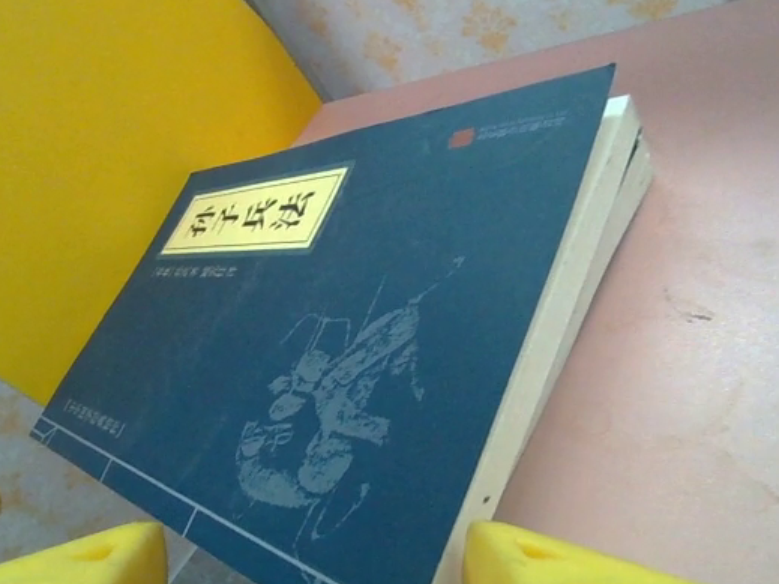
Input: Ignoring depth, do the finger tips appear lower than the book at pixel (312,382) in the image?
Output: yes
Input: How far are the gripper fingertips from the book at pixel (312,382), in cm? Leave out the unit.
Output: 5.4
